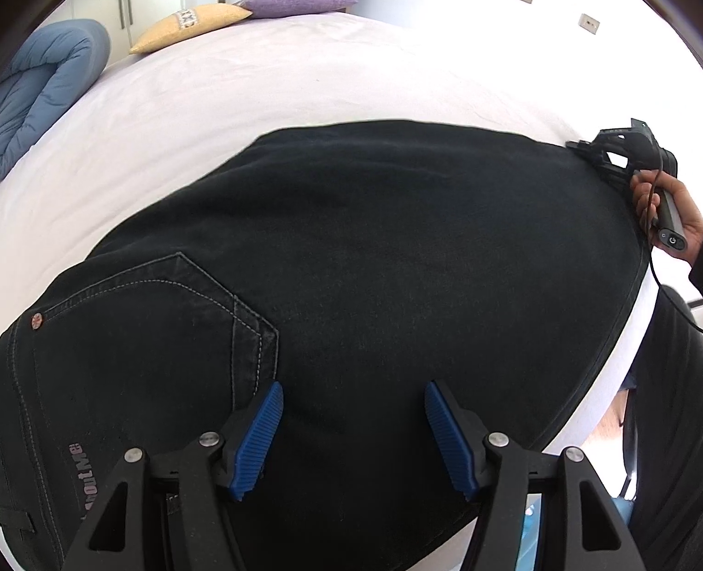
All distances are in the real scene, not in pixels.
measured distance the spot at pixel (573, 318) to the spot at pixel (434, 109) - 25 centimeters
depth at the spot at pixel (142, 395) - 10 centimeters
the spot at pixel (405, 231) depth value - 15 centimeters
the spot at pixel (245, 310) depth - 12 centimeters
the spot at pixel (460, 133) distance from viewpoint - 21 centimeters
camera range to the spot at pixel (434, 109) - 26 centimeters
